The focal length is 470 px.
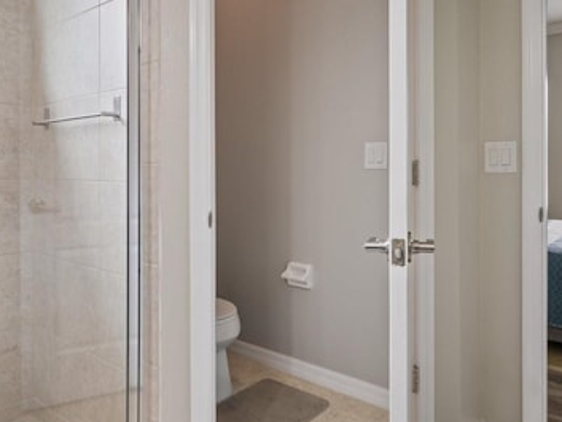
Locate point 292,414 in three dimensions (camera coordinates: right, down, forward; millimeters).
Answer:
(62, 883, 2156)

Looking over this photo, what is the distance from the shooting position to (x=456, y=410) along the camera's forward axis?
5.40 ft

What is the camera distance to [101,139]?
1789 millimetres

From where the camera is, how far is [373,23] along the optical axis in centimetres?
203

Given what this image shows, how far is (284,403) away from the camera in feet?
7.40

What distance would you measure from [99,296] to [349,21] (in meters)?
1.55

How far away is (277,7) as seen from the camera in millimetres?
2419

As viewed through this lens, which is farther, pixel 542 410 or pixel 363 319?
pixel 363 319

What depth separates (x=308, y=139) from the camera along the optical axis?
7.65 ft

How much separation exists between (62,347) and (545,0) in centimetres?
226

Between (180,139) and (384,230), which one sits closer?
(180,139)

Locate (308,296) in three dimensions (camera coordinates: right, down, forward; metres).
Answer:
(0.15, 0.43, 2.42)

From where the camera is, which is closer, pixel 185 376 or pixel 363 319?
pixel 185 376

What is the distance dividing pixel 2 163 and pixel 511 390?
2164 millimetres

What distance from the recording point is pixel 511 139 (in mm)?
1683

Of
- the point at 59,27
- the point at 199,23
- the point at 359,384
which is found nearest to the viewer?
the point at 199,23

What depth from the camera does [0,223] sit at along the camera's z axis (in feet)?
6.66

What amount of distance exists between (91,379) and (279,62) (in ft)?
5.36

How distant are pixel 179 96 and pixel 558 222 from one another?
322cm

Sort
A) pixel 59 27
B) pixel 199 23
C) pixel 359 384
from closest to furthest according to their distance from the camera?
pixel 199 23
pixel 59 27
pixel 359 384

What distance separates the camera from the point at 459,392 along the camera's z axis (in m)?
1.64

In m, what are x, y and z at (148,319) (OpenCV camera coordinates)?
(-0.43, 0.35, 1.68)

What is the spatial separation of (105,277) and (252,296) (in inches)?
40.0
